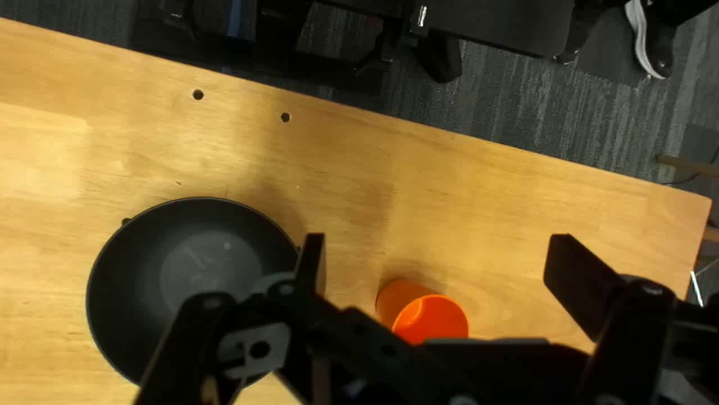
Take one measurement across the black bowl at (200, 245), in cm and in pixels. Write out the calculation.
Actual span ~ 15.9 cm
Edges: (91, 331), (256, 210)
Apparent span = sqrt((256 - 91)**2 + (331 - 210)**2) = 205 px
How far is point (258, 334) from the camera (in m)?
0.11
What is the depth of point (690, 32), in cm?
136.8
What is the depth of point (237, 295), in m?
0.41
